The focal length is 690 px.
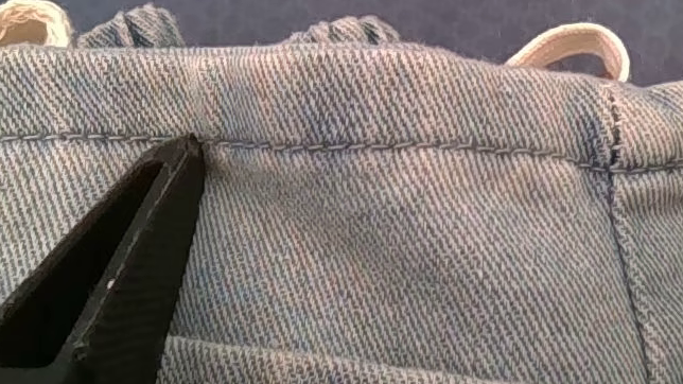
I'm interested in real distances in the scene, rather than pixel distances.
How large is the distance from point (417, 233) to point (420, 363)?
0.75 inches

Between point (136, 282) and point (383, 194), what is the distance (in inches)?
1.45

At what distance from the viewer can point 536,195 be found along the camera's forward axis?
10.3 centimetres

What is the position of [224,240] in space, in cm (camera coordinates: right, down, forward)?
(-1.8, 0.7, 10.8)

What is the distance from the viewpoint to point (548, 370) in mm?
98

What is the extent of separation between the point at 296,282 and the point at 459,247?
25mm

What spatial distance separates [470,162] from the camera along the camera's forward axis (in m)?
0.102

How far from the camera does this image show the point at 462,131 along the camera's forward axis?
0.103m

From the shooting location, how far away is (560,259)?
4.00 inches

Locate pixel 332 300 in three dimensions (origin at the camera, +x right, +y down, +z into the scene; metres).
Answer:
(-0.001, 0.016, 0.104)

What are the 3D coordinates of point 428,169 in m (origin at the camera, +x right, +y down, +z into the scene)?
(0.013, -0.003, 0.102)

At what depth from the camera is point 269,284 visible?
0.348ft

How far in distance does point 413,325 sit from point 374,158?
1.00 inches

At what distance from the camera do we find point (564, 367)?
9.8cm

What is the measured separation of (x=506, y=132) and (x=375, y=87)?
0.069 ft

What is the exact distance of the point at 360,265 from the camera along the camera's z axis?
0.341 ft

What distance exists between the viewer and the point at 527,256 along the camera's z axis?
0.331 ft
